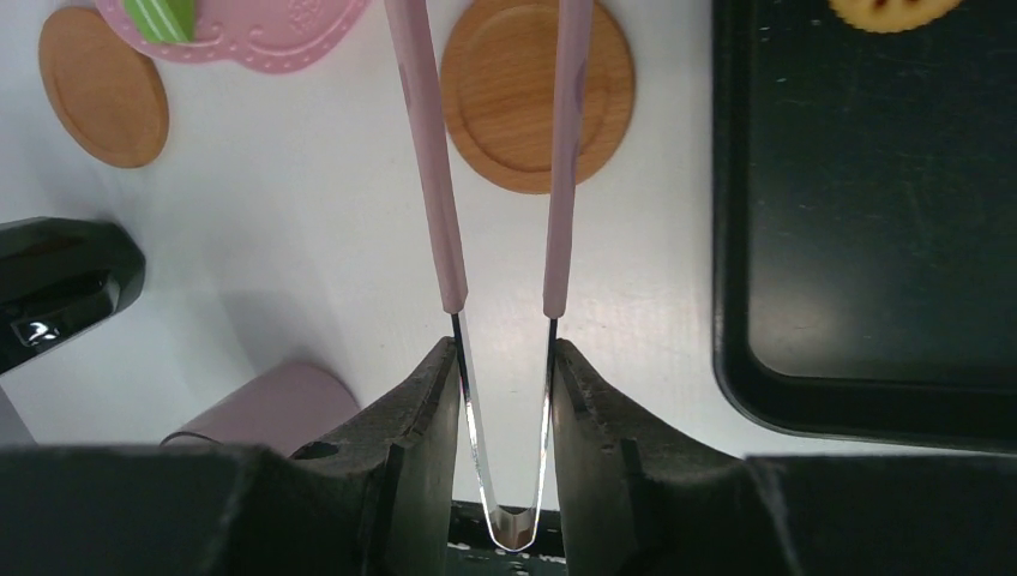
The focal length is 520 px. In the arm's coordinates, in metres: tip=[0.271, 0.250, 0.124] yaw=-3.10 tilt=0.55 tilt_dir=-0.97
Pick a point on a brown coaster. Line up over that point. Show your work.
Brown coaster: pixel (503, 42)
Going straight down, the gripper lands at: (583, 226)
Error right in the image: about -0.039 m
Error up in the image: about 0.081 m
Image right, in the arm's axes = (cos(yaw), sin(yaw)) = (cos(-3.10), sin(-3.10)) = (-0.999, -0.042)
Image up, in the arm's axes = (-sin(yaw), cos(yaw)) = (0.042, -0.999)
Move = error right * image right + error up * image up = -0.039 * (-0.999, -0.042) + 0.081 * (0.042, -0.999) = (0.042, -0.079) m
Goal = tip + move = (0.271, 0.250) + (0.042, -0.079) = (0.313, 0.171) m
Length of the move = sqrt(0.042^2 + (-0.079)^2) = 0.089 m
Lined up before the move (within 0.02 m)? 0.089 >= 0.02, so no
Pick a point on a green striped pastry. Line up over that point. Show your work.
Green striped pastry: pixel (157, 24)
Going straight down, the gripper lands at: (583, 226)
Error right in the image: about -0.211 m
Error up in the image: about 0.089 m
Image right, in the arm's axes = (cos(yaw), sin(yaw)) = (cos(-3.10), sin(-3.10)) = (-0.999, -0.042)
Image up, in the arm's axes = (-sin(yaw), cos(yaw)) = (0.042, -0.999)
Move = error right * image right + error up * image up = -0.211 * (-0.999, -0.042) + 0.089 * (0.042, -0.999) = (0.215, -0.080) m
Goal = tip + move = (0.271, 0.250) + (0.215, -0.080) = (0.486, 0.170) m
Length of the move = sqrt(0.215^2 + (-0.080)^2) = 0.229 m
Lined up before the move (within 0.02 m)? 0.229 >= 0.02, so no
